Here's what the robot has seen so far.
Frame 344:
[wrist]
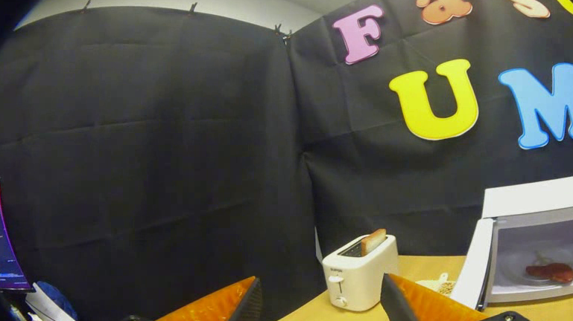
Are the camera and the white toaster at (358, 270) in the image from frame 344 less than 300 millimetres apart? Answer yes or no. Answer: no
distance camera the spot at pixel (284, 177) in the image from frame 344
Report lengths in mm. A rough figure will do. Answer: 981
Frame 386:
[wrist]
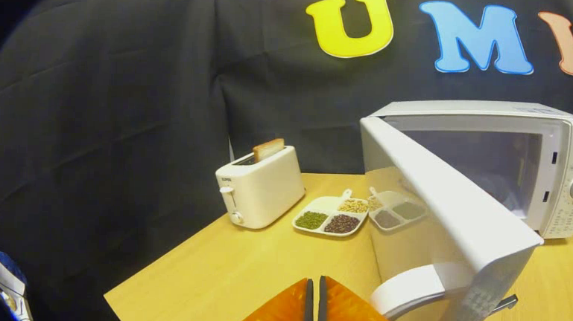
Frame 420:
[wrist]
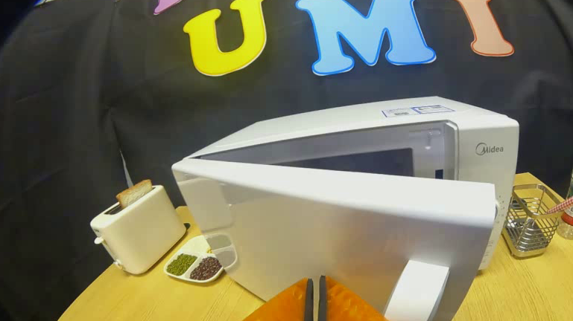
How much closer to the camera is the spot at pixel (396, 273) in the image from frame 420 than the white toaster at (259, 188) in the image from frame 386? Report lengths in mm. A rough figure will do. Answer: 421
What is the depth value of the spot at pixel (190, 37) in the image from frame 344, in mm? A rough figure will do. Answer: 859
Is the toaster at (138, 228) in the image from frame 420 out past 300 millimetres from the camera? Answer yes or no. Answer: yes
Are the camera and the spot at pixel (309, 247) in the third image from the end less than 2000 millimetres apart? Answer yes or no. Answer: yes
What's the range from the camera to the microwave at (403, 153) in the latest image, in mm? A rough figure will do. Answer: 212
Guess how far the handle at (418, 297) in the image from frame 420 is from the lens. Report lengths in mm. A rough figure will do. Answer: 81
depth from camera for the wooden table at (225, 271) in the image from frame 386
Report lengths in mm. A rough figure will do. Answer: 406
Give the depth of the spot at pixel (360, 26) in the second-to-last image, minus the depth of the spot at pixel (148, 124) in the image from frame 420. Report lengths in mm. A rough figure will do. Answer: -129
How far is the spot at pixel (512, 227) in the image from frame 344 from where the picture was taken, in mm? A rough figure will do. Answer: 254
